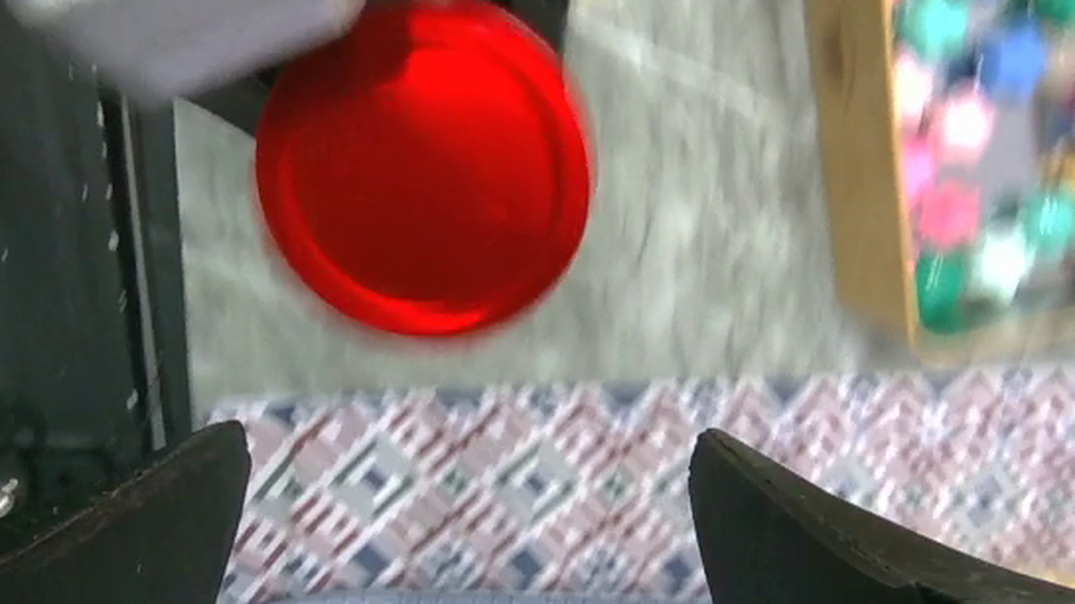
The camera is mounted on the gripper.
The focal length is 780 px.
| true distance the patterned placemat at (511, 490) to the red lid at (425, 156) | 185 mm. |
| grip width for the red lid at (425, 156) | 60 mm. |
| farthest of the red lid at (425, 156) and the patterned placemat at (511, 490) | The patterned placemat. |
